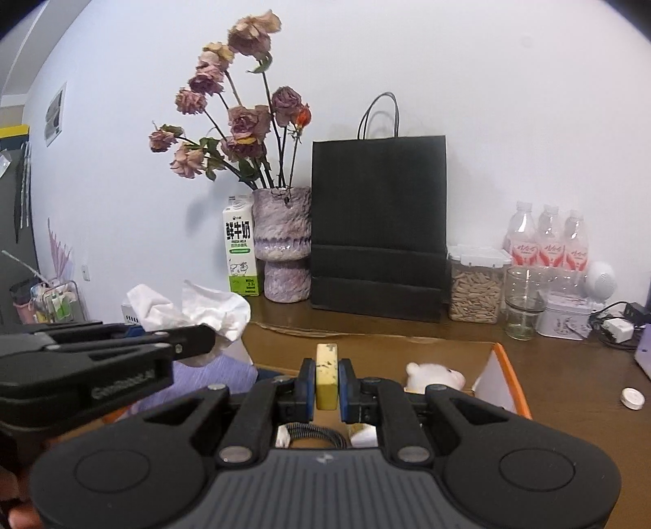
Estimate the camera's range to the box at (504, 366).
25.5 centimetres
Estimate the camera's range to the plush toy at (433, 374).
28.9 centimetres
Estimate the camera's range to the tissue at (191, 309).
18.5 centimetres
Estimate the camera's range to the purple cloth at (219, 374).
29.6 centimetres
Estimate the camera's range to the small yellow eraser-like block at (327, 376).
11.9 centimetres
